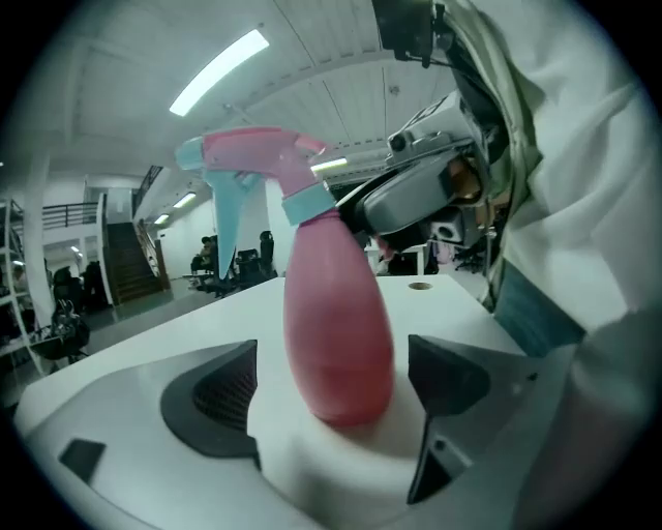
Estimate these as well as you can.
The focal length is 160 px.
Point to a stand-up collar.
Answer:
This photo doesn't show any stand-up collar.
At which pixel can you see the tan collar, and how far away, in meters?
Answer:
I can't find the tan collar in this picture.
Can the camera see the teal screw collar right now? Reply YES or NO.
Answer:
YES
